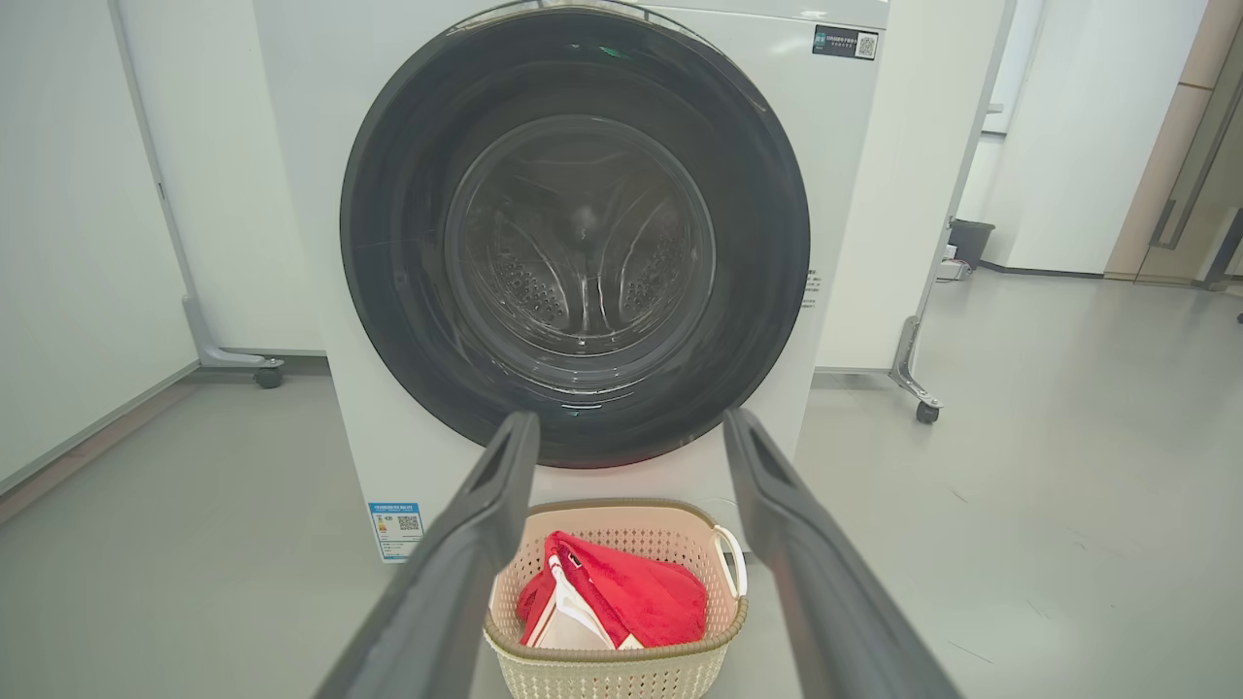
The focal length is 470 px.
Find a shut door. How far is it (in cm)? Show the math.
Position in the image: (766, 244)
Edge pixels: (340, 234), (809, 234)
Size in pixels = 809 - 340 = 469 px
True size: about 47.1 cm
Depth = focal length * true size / size in pixels = 470 * 47.1 / 469 = 47.2 cm
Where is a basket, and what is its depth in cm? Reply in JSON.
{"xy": [621, 510], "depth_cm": 61.9}
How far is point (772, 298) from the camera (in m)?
0.50
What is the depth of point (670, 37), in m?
0.40
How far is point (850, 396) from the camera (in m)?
1.24
